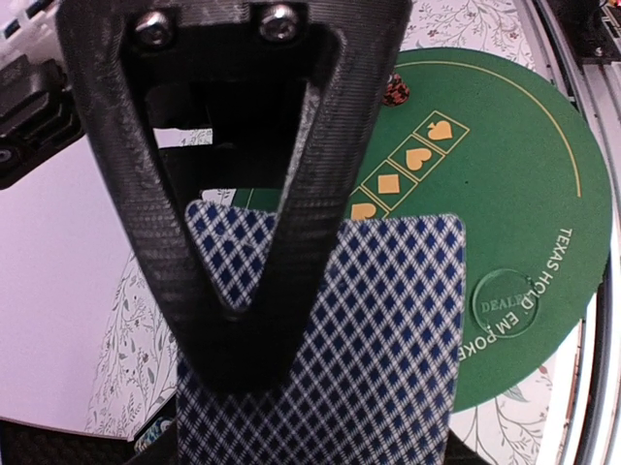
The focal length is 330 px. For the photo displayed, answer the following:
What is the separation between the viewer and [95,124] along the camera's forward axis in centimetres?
4.3

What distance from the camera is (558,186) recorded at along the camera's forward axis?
0.25 metres

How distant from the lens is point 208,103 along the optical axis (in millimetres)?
101

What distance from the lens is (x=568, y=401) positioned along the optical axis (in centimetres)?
18.4

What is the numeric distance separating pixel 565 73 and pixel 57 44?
0.49m

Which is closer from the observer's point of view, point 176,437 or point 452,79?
point 176,437

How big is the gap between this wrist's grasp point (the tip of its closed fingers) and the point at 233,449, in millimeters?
43

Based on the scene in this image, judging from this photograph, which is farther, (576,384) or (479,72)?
(479,72)

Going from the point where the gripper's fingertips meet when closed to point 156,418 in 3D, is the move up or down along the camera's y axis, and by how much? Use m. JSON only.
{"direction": "down", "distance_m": 0.197}

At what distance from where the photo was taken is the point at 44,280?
0.46m

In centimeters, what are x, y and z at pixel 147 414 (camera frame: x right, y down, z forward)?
(-24.6, 28.4, 41.0)

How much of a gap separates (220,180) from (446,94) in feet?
1.16

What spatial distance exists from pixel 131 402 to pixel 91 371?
0.546 feet

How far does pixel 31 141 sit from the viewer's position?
79mm

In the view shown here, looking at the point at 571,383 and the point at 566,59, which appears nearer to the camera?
the point at 571,383

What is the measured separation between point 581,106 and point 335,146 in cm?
39.7

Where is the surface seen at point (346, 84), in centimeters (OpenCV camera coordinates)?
(0.6, -2.3, 4.9)

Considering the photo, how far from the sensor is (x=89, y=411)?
0.49 metres

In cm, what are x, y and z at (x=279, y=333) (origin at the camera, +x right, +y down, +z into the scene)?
(-0.5, 1.7, 5.3)

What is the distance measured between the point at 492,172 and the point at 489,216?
0.05 m

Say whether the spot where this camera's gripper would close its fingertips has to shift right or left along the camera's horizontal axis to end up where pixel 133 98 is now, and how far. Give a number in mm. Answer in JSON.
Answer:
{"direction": "left", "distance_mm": 28}

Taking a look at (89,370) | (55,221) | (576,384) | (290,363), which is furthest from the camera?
(89,370)

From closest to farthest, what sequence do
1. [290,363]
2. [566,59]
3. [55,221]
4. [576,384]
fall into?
[290,363] < [576,384] < [566,59] < [55,221]

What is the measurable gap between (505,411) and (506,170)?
0.23 meters

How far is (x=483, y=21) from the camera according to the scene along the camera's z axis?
387 mm

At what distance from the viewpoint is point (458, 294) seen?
61 millimetres

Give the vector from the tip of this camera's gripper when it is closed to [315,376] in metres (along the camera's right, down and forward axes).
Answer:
(0.001, -0.025, -0.037)
